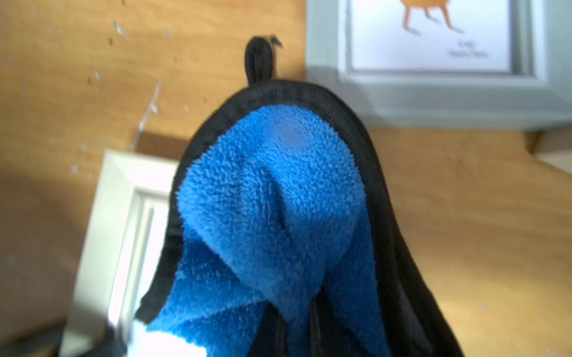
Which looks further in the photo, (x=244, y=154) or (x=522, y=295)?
(x=522, y=295)

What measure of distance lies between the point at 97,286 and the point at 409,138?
0.197 metres

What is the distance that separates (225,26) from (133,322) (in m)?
0.176

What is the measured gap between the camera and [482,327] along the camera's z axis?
11.7 centimetres

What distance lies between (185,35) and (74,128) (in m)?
0.090

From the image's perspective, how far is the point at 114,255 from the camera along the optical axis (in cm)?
11.3

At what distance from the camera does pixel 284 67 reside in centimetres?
12.6

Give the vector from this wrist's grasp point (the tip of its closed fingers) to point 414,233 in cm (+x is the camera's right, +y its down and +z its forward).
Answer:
(7.6, -1.9, 2.4)

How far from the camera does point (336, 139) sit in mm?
86

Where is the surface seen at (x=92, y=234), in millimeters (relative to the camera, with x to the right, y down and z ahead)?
(-109, 30, 112)

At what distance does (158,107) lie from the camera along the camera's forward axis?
0.127m

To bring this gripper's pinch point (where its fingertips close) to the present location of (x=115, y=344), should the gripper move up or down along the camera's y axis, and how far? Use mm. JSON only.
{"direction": "down", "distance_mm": 34}

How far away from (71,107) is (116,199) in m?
0.069

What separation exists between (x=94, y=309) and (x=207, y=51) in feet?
0.501

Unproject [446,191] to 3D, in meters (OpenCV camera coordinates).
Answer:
(0.097, 0.008, 0.121)

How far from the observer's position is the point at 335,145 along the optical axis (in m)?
0.085

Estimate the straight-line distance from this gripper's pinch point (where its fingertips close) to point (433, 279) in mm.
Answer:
90

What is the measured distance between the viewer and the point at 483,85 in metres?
0.112

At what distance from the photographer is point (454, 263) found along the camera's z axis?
119mm

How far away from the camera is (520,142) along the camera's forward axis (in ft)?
0.398

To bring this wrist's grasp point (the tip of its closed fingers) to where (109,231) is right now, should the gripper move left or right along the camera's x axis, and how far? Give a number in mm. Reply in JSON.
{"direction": "left", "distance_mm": 100}

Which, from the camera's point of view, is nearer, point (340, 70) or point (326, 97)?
point (326, 97)

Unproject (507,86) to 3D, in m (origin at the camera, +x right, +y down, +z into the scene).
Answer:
(0.124, -0.047, 0.111)

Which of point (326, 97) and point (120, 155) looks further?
point (120, 155)

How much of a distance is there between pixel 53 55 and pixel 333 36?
179mm
